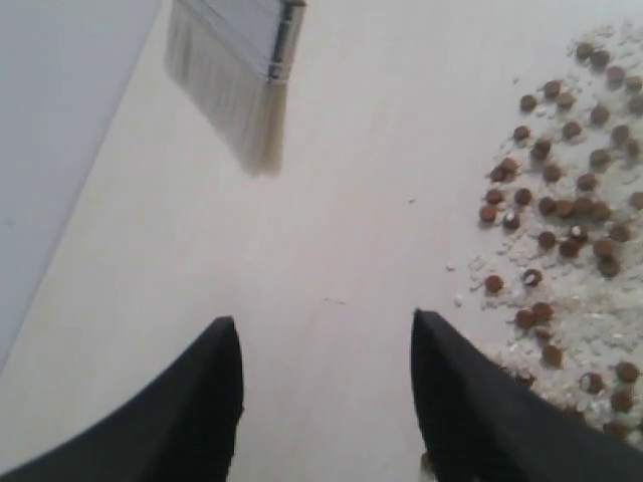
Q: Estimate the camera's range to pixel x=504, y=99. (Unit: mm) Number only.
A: 261
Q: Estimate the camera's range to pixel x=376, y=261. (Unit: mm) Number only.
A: 266
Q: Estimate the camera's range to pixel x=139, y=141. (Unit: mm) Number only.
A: 430
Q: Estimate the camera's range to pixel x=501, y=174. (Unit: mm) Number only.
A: 245
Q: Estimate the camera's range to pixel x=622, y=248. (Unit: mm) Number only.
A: 207
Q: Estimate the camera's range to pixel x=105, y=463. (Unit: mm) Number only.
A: 63
